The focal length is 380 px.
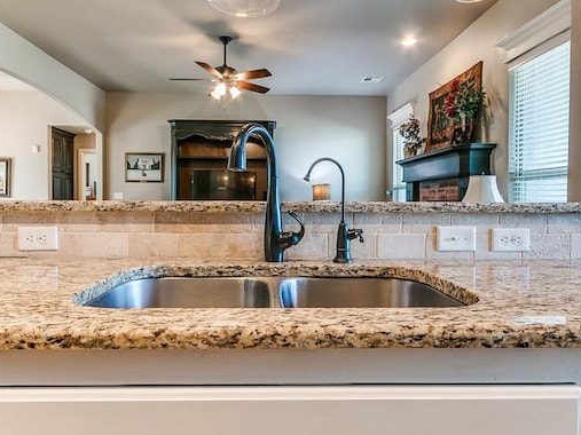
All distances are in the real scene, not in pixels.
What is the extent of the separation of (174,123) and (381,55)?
2749 mm

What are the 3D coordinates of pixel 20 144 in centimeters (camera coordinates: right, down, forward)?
(-366, -99, 508)

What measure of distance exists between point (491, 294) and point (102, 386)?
0.68m

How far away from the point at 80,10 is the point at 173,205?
2.81 metres

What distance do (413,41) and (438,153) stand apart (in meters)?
1.20

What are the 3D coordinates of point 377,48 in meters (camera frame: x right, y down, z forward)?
(0.87, -1.70, 3.77)

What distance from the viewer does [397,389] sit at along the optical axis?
554mm

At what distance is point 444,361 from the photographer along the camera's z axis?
0.56m

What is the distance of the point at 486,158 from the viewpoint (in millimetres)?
2848

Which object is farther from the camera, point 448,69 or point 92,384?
point 448,69

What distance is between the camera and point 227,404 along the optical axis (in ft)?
1.76

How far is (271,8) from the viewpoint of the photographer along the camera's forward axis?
4.87 ft

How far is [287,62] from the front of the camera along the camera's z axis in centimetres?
413

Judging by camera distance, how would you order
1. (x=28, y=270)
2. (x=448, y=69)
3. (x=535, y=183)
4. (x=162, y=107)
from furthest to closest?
1. (x=162, y=107)
2. (x=448, y=69)
3. (x=535, y=183)
4. (x=28, y=270)

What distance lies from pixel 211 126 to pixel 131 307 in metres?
4.38

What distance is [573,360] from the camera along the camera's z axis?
57 cm

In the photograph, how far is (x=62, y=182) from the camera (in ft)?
18.1

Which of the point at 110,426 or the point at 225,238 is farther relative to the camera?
the point at 225,238

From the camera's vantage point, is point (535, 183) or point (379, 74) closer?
point (535, 183)

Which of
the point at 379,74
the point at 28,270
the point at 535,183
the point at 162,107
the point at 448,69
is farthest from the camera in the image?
the point at 162,107

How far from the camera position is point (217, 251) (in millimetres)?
1194

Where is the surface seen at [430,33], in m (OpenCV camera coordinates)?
(1.26, -1.66, 3.40)

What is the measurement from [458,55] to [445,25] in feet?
1.04
